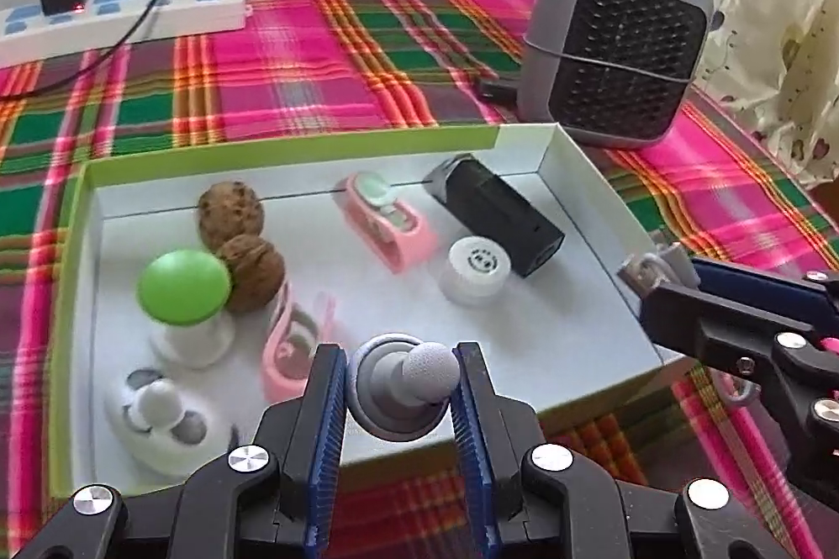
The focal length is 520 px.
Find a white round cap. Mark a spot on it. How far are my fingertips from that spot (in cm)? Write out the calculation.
Where the fingertips would meet: at (395, 362), depth ≈ 13.1 cm
White round cap: at (478, 267), depth ≈ 20.8 cm
Forward = object depth - fingertip depth = 20.8 - 13.1 = 7.7 cm
Right of the fingertips ≈ 3.4 cm
Down from the fingertips ≈ -1.9 cm
Straight-line distance = sqrt(forward^2 + right^2 + down^2) = sqrt(7.7^2 + 3.4^2 + (-1.9)^2) = 8.6 cm
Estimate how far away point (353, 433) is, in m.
0.171
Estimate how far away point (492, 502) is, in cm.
7.1
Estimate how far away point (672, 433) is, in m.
0.185
